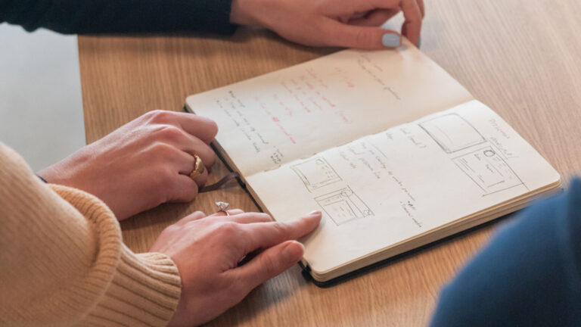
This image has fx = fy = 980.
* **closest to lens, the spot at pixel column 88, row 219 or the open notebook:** the spot at pixel column 88, row 219
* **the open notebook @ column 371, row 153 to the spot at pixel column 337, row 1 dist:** 19.5 centimeters
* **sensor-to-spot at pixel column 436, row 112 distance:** 80.0 centimeters
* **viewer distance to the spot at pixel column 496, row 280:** 47.1 centimeters
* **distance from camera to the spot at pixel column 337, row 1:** 89.7 centimeters
